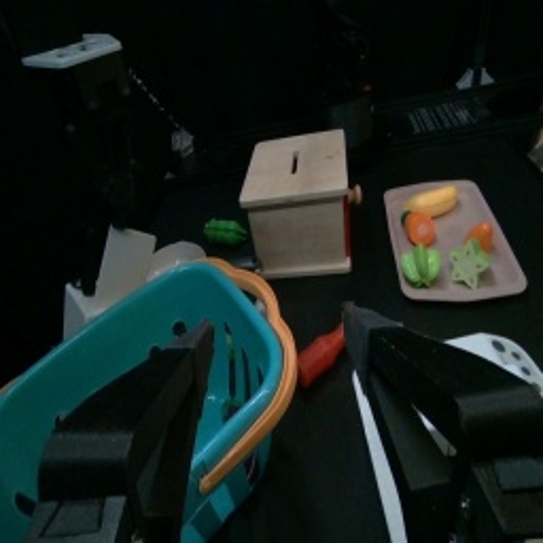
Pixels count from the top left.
Prompt: Tell me if the point at x=382, y=281 is nearer to the camera than 1000 millimetres. (yes/no)
Response: Yes.

Prompt: Tell me if the point at x=164, y=143 is nearer to the camera than 1800 millimetres. (yes/no)
Response: Yes.

Prompt: Tell me if the point at x=370, y=291 is nearer to the camera than 890 millimetres. (yes/no)
Response: Yes.

Prompt: Tell me if the point at x=5, y=427 is nearer to the camera than 130 millimetres. (yes/no)
Response: No.

Prompt: Tell me if the point at x=520, y=83 is nearer to the camera than 2000 millimetres. (yes/no)
Response: Yes.

